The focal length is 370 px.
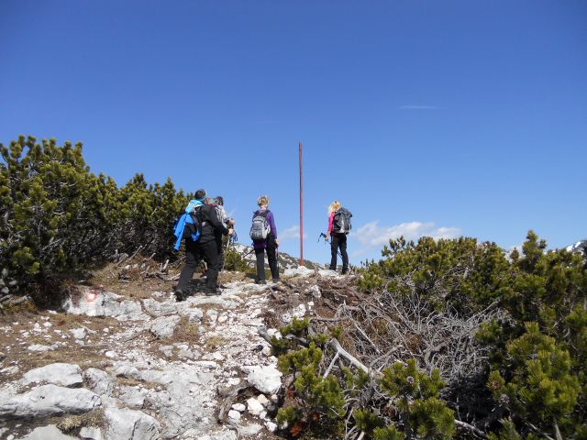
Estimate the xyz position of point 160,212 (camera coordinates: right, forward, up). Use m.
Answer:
(-3.41, 9.36, 0.20)

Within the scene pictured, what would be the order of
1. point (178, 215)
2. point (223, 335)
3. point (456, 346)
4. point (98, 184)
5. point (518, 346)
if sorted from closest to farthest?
point (518, 346)
point (456, 346)
point (223, 335)
point (98, 184)
point (178, 215)

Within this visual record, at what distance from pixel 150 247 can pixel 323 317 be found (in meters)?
5.75

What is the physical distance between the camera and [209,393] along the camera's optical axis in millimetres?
4258

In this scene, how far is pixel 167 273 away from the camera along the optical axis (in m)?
9.12

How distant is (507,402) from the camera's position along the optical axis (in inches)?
116

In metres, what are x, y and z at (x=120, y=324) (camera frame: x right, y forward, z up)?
(-2.87, 6.09, -1.73)

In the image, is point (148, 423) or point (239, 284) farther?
point (239, 284)

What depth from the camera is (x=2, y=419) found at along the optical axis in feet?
10.8

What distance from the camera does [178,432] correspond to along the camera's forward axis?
3.63m

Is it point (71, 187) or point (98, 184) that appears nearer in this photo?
point (71, 187)

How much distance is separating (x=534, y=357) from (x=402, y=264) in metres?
3.01

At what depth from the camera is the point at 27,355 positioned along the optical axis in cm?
438

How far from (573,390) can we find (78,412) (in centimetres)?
413

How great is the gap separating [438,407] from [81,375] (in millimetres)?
3575

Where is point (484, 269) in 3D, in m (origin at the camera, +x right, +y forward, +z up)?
(3.02, 5.78, -0.77)

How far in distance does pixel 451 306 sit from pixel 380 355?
1678 mm

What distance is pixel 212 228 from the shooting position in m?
7.39

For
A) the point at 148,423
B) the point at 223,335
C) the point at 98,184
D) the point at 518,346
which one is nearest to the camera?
the point at 518,346

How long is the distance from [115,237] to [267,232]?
3.66 m

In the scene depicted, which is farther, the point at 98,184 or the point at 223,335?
the point at 98,184

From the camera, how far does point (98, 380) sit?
154 inches

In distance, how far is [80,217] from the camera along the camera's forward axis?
7.02 metres
